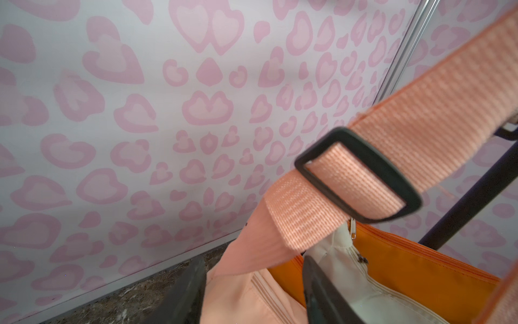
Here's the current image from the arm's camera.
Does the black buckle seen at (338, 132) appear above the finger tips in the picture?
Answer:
yes
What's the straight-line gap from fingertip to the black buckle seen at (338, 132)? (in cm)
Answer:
7.4 centimetres
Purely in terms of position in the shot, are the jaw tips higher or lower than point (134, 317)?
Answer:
higher
